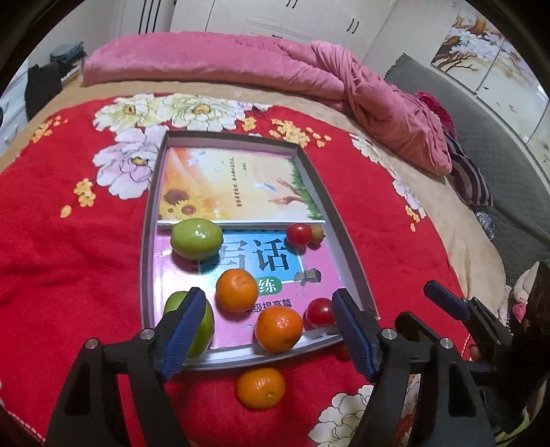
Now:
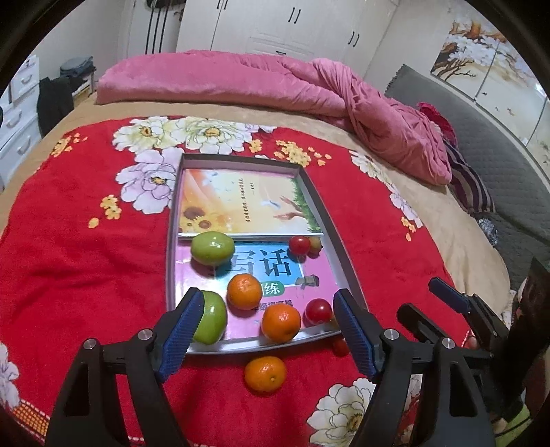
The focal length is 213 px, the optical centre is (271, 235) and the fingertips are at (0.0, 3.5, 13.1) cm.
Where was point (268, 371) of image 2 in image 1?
[264, 386]
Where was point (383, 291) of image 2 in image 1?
[389, 286]
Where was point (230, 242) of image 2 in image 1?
[218, 231]
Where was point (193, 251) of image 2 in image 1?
[173, 242]
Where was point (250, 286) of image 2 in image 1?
[245, 284]
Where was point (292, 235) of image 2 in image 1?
[290, 222]
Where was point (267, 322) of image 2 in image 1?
[263, 330]
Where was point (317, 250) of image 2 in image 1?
[319, 240]
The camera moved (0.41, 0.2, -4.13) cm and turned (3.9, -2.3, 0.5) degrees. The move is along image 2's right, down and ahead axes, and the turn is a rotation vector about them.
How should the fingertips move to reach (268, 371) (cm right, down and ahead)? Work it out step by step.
Same point in image 1: (264, 386)
Lens distortion: too large to triangulate
Depth by eye ≈ 17.2 cm
Right of the camera ≈ -0.3 cm
Down from the camera ≈ 12.9 cm
From the fingertips = (right, down, depth) − fingertips = (-0.3, 12.9, 17.2) − (0.0, 3.5, 13.1) = (-0.3, 9.4, 4.1) cm
Is that point where the fingertips would close? no
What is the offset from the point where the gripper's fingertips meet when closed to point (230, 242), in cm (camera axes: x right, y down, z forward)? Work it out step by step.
Same point in image 1: (218, 231)
Lens distortion: small
Corrected for the turn = (218, 231) rotated by (-3.9, 2.3, -0.5) degrees = (227, 246)
Disparity in y = 246 − 242 = 4 px, too small to triangulate
Depth by eye ≈ 23.7 cm
Right of the camera = (x − centre x) × depth / focal length = (230 − 271) × 23.7 / 213 = -4.6 cm
Down from the camera = (y − centre y) × depth / focal length = (242 − 235) × 23.7 / 213 = 0.8 cm
From the fingertips = (right, down, depth) − fingertips = (-4.6, 0.8, 23.7) − (0.0, 3.5, 13.1) = (-4.6, -2.7, 10.6) cm
Is that point where the fingertips would close? no
